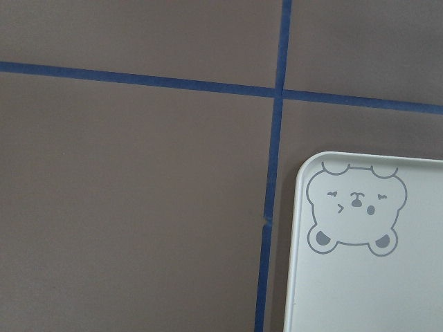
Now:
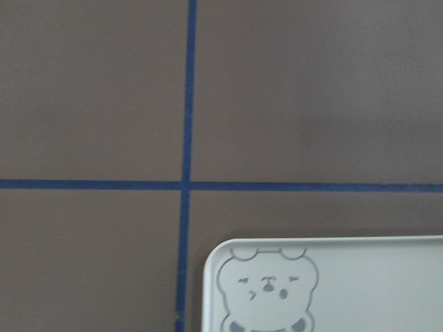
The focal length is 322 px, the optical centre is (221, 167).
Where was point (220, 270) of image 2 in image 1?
[310, 181]
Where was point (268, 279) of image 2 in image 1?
[356, 195]
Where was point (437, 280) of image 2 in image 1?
out of view
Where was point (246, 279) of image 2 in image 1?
[335, 193]
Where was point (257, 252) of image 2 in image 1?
[348, 167]
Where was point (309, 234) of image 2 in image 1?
[401, 154]
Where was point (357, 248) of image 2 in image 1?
out of view
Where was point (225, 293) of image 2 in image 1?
[313, 204]
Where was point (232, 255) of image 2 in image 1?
[323, 168]
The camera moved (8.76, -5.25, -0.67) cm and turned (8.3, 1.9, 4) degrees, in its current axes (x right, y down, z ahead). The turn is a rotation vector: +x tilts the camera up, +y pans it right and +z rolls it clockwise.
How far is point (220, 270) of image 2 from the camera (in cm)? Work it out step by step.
In image 1: (310, 181)
Lens distortion: small
Without the rotation = (310, 181) rotated by (-8.3, -1.9, -4) degrees = (302, 222)
Parallax in x = 302 − 220 = 82 px
Pixels from centre = 302 − 221 = 81 px
Depth = (focal length × move right − pixels from centre × move ahead) / parallax = (322 × 8.76 − 81 × (-0.67)) / 82 = (2820.72 − (-54.27)) / 82 = 2874.99 / 82 = 35.1 cm
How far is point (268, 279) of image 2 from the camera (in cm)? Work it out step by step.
In image 1: (356, 195)
Lens distortion: small
Without the rotation = (356, 195) rotated by (-8.3, -1.9, -4) degrees = (350, 233)
Parallax in x = 350 − 268 = 82 px
Pixels from centre = 350 − 221 = 129 px
Depth = (focal length × move right − pixels from centre × move ahead) / parallax = (322 × 8.76 − 129 × (-0.67)) / 82 = (2820.72 − (-86.43)) / 82 = 2907.15 / 82 = 35.5 cm
